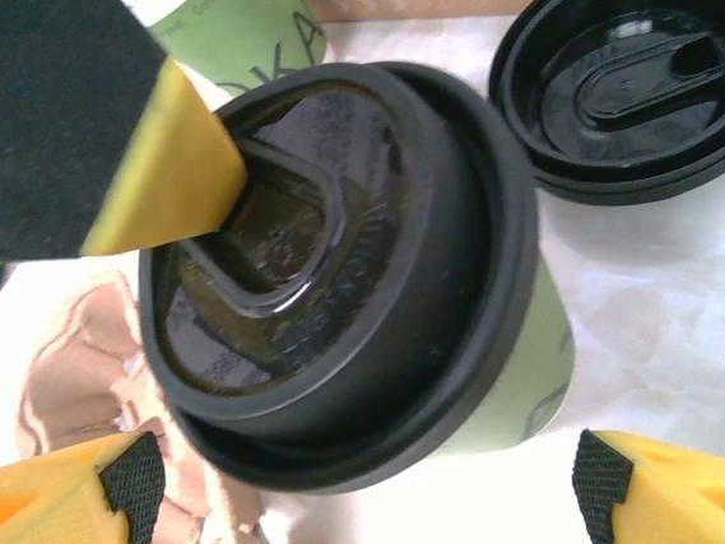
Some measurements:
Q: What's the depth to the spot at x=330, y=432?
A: Roughly 75 mm.
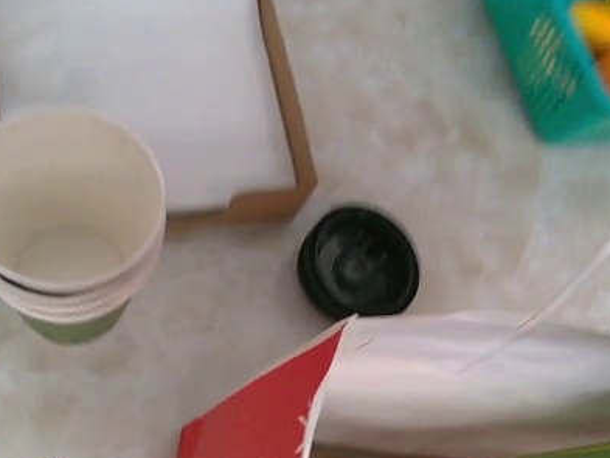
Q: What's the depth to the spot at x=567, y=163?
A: Roughly 601 mm.
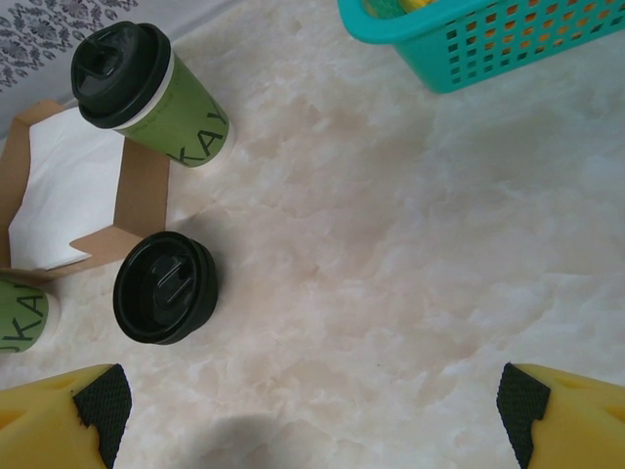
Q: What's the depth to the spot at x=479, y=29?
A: Roughly 217 mm.
